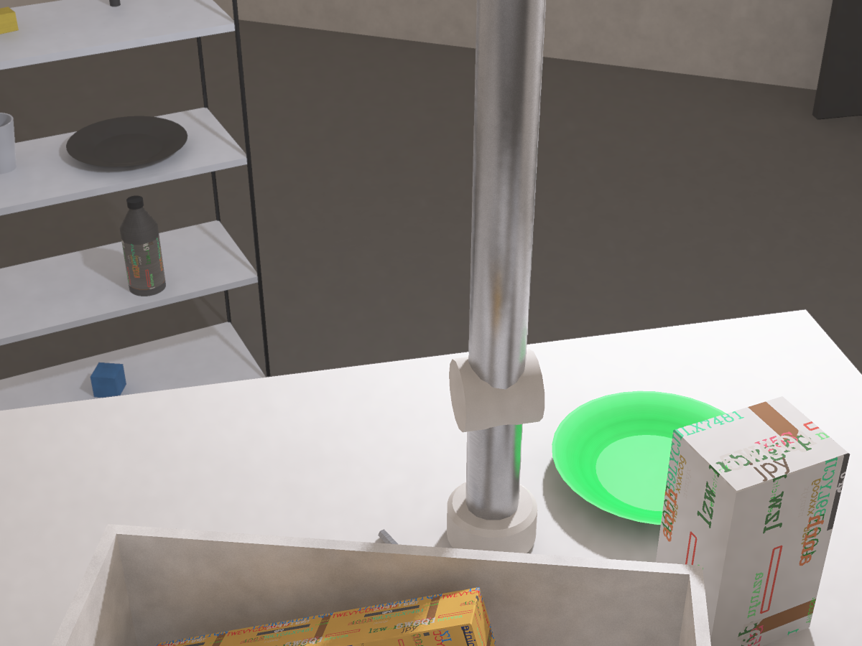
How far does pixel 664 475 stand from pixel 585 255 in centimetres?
203.6

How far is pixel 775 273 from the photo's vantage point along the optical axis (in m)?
2.964

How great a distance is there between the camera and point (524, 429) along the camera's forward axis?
108.7 centimetres

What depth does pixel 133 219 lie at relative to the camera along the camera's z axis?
2305 mm

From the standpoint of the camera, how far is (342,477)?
3.392ft

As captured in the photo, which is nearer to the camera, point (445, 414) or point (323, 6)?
point (445, 414)

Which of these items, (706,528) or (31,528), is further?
(31,528)

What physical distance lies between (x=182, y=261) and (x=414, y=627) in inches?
72.04

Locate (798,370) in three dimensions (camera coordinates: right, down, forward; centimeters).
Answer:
(34.0, 4.4, 115.9)

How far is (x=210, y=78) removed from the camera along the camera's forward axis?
156.02 inches

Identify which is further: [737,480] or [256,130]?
[256,130]

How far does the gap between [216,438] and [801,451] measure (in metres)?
0.501

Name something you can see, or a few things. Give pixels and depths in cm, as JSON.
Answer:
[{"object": "box", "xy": [753, 517], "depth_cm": 79.7}]

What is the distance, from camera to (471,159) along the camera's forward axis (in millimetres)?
3474

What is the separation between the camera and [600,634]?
81.0 centimetres

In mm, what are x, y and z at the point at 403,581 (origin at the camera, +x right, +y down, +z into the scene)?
(-18, 165, 802)

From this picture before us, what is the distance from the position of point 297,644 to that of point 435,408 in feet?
1.229

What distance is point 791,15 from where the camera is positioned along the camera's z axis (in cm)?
378.4
